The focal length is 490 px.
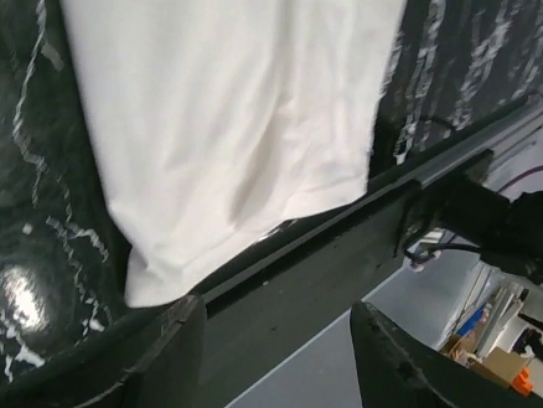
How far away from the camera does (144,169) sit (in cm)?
22.1

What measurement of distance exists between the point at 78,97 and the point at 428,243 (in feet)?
1.58

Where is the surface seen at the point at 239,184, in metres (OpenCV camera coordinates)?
(-0.017, -0.010, 0.270)

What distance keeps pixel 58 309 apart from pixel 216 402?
0.660 feet

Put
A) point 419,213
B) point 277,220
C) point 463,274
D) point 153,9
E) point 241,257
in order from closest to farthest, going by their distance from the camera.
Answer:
1. point 153,9
2. point 277,220
3. point 241,257
4. point 419,213
5. point 463,274

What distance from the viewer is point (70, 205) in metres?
0.21

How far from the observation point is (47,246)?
216mm

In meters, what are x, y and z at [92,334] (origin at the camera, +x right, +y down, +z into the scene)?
(-0.098, 0.071, 0.260)

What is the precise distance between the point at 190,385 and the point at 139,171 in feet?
0.40

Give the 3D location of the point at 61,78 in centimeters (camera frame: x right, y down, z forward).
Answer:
(-7.9, -4.7, 18.8)

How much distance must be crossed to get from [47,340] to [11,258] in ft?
0.18

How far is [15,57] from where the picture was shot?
0.17 m

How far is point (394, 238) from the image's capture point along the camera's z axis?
51.1 cm

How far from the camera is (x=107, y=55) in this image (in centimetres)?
19.1

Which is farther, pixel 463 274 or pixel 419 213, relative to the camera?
pixel 463 274

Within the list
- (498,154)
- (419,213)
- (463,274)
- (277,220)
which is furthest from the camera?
(463,274)

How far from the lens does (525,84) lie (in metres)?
0.59

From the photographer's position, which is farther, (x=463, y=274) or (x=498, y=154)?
(x=463, y=274)

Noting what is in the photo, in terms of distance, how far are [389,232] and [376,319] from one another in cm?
39.3

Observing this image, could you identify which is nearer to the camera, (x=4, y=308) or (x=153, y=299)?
(x=4, y=308)

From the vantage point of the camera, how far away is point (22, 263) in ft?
0.69

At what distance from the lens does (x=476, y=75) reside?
47.2cm

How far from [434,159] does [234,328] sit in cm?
27.7
